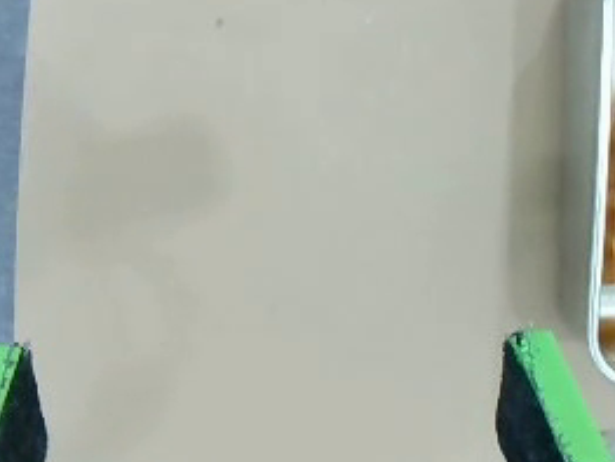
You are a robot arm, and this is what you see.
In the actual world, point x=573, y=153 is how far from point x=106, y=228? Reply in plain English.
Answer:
Straight line: 20.6 cm.
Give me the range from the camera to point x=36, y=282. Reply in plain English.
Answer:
About 35.0 cm.
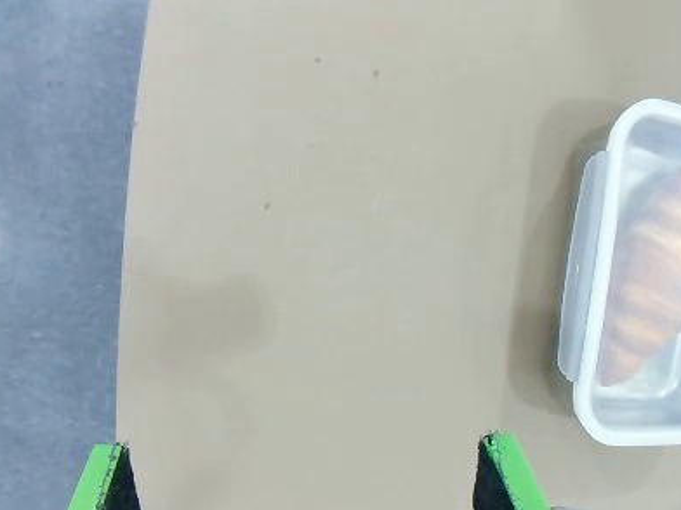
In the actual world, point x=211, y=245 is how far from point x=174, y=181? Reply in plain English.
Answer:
Straight line: 4.1 cm.
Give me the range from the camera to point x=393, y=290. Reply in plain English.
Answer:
About 35.6 cm.
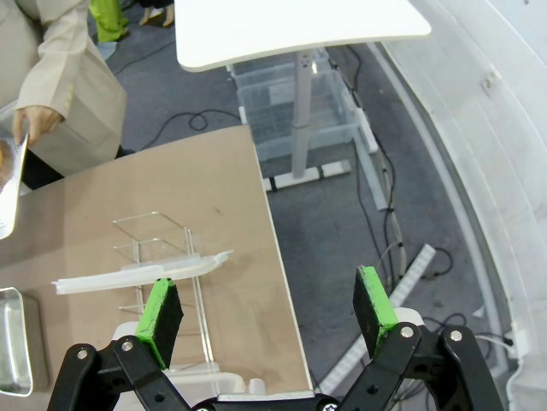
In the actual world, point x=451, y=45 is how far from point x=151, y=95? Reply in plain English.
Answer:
Straight line: 159.6 cm.
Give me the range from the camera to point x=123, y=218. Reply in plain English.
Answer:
About 45.8 cm.
